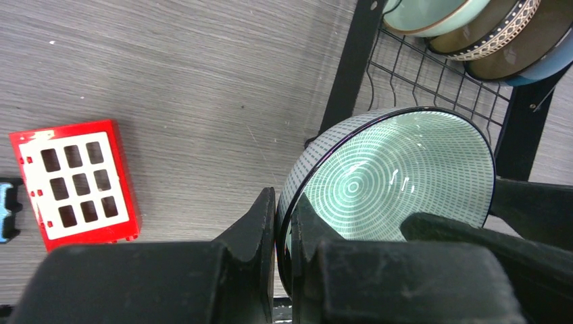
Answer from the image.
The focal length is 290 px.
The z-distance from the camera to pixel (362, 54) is 261 mm.
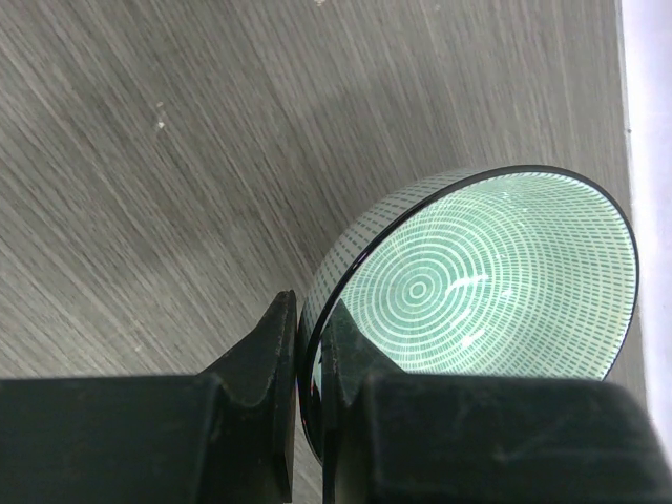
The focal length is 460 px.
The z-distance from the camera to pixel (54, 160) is 137 mm.
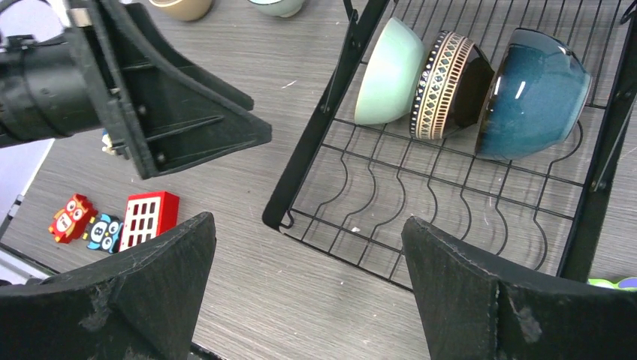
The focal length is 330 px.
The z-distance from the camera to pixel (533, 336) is 62 mm.
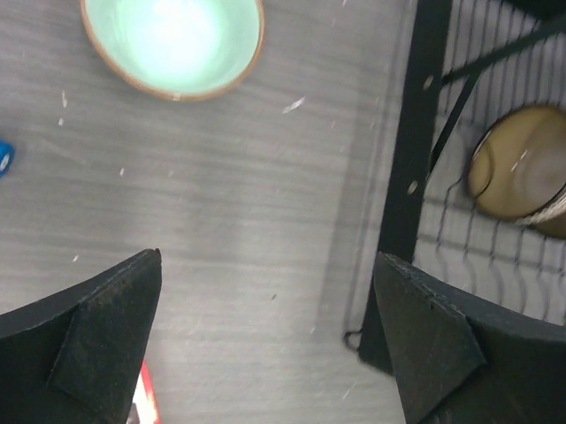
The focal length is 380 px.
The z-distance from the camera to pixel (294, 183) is 344 mm.
